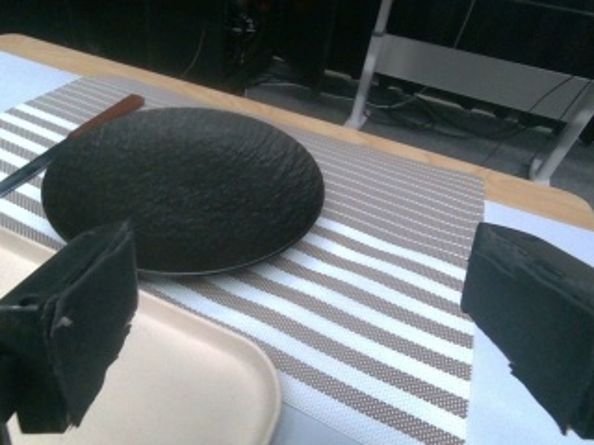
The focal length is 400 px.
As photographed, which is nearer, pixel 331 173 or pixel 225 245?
pixel 225 245

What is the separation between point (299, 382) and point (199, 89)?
1.347 feet

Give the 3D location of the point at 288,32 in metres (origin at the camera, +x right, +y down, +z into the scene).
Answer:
(-0.042, -0.887, 1.878)

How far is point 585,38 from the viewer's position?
1631 mm

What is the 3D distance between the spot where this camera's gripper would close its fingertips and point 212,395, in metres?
0.127

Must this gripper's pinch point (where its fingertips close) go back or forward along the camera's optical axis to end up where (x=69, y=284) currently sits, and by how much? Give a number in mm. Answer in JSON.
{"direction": "back", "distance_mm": 53}

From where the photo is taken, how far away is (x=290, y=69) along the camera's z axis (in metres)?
2.059

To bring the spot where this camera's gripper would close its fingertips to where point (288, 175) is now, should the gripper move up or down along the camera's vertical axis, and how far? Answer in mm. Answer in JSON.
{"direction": "up", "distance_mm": 45}

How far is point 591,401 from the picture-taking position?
0.222 ft

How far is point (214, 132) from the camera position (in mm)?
365

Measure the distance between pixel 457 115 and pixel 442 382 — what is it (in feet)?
6.440

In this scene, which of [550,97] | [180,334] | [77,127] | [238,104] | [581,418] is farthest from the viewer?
[550,97]

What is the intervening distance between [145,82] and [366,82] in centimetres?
128.3

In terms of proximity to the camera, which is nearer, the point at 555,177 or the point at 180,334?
the point at 180,334

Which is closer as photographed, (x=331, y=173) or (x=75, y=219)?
(x=75, y=219)

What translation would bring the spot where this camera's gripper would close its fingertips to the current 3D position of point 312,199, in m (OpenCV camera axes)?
(0.013, -0.024, 0.194)

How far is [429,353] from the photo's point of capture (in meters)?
0.245

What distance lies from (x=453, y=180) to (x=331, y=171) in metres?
0.119

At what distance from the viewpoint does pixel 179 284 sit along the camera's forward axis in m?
0.252

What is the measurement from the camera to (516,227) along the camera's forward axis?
353 millimetres

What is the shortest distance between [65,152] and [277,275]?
19.2 centimetres

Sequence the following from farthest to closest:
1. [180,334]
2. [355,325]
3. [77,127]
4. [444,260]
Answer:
[77,127] > [444,260] > [355,325] > [180,334]

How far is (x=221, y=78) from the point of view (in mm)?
1650

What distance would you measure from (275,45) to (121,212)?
197.5 centimetres

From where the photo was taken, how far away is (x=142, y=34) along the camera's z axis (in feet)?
4.472

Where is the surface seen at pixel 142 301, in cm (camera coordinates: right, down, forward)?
(-9.0, 4.6, 22.6)

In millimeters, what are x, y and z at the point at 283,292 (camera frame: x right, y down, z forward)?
(-10, 45, 261)
